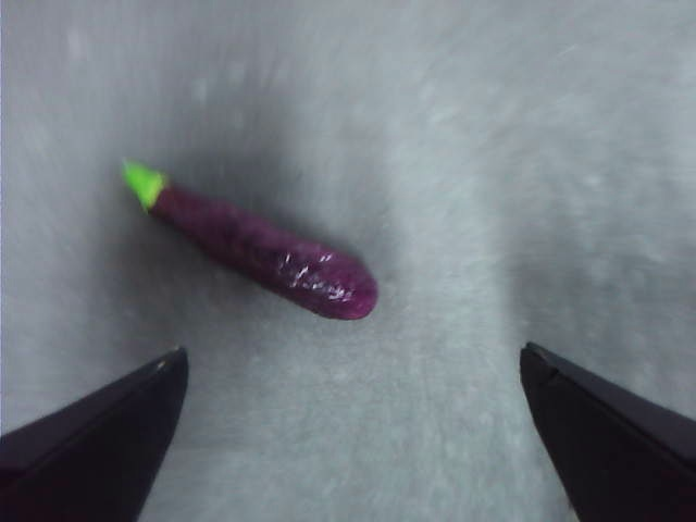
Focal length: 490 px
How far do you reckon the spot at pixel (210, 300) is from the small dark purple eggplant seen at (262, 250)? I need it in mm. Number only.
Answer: 51
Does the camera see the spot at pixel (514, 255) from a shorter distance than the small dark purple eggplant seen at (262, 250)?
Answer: No
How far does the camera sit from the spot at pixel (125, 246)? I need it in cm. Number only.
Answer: 31.4
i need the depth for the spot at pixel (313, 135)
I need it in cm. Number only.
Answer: 38.5
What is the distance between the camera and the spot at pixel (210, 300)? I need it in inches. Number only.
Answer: 12.6
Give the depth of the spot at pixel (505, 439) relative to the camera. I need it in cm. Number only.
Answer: 35.0
